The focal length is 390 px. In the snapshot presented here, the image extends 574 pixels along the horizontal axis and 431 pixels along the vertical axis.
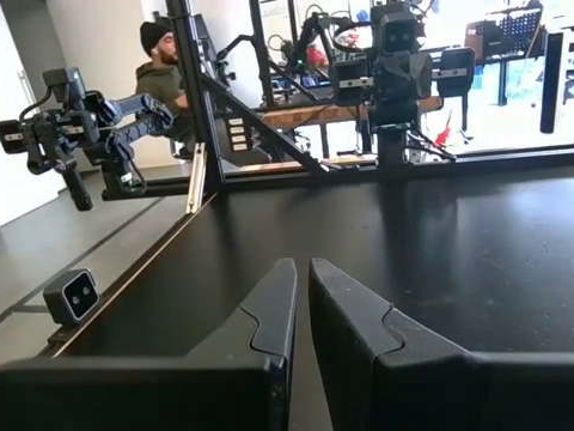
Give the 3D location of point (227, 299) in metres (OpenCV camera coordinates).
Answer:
(-0.067, 0.095, 0.437)

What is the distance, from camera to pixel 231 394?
0.115 feet

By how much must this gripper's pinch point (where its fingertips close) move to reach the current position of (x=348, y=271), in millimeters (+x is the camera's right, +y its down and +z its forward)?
(66, 47, 349)

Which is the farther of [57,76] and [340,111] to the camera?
[340,111]

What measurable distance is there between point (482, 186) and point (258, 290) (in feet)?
2.108

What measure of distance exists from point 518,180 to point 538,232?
0.190 metres

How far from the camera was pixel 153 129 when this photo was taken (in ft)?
3.266

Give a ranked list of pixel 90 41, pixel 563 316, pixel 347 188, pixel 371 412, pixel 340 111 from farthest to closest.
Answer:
pixel 90 41
pixel 340 111
pixel 347 188
pixel 563 316
pixel 371 412

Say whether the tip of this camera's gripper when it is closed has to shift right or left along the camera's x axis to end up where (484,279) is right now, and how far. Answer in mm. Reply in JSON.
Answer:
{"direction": "right", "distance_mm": 198}

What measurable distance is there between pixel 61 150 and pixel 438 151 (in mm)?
756

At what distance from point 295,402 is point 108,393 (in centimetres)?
29.4

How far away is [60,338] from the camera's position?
0.406 m

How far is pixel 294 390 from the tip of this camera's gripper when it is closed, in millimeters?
232

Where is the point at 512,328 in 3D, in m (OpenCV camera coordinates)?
(0.193, 0.097, 0.339)

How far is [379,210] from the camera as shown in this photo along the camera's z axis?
1.999 feet

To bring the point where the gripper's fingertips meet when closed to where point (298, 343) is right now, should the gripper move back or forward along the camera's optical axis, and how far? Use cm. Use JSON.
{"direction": "forward", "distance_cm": 24.7}

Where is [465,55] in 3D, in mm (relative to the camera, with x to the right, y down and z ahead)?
(242, -216, 530)

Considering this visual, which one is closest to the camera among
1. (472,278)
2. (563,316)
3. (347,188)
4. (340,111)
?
(563,316)

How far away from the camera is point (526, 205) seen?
0.549 metres

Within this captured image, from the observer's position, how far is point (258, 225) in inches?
24.32

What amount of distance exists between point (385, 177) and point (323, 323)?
679 millimetres

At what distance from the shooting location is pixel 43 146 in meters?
0.791

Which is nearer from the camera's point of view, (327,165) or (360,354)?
(360,354)

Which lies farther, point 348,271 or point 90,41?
point 90,41

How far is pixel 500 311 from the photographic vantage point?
359 millimetres

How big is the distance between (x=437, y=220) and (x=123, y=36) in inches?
157.72

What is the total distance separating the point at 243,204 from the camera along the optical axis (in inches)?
28.55
